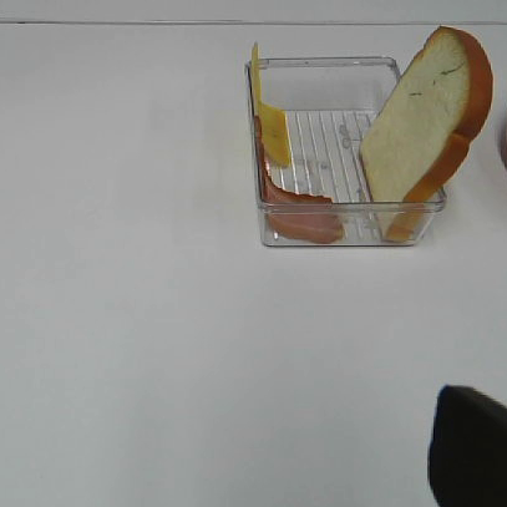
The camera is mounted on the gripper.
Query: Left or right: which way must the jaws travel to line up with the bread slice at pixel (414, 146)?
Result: Right.
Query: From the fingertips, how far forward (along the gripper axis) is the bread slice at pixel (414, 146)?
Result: Approx. 34.5cm.
